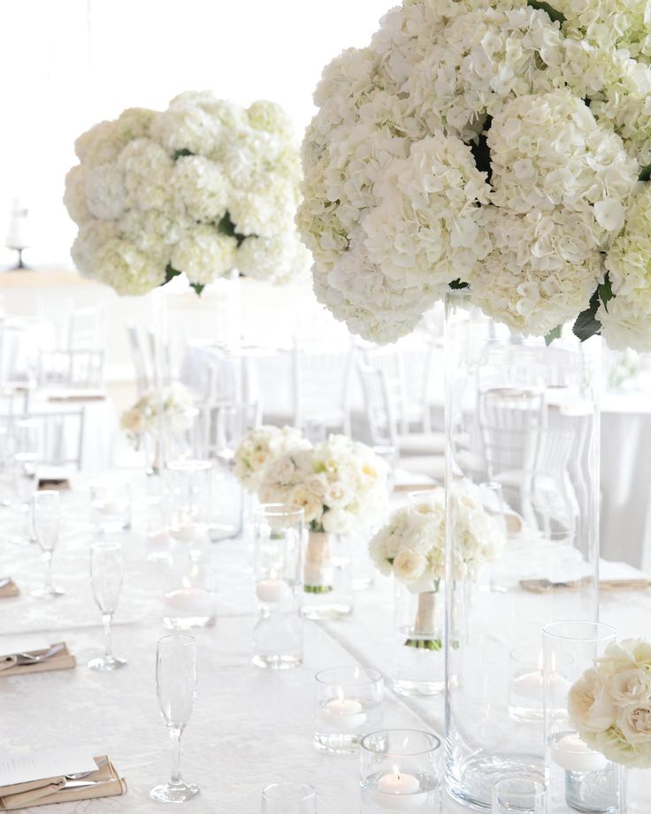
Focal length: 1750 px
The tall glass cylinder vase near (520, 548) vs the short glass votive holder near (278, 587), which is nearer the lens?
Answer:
the tall glass cylinder vase
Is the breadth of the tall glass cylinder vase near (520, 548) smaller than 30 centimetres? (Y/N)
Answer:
Y
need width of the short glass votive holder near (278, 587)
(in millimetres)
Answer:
about 73 millimetres
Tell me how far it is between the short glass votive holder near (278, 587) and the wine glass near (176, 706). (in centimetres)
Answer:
about 54.2 centimetres
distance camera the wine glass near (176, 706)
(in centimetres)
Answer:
about 226.7 centimetres
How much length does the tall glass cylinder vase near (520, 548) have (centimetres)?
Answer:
about 60.6 centimetres
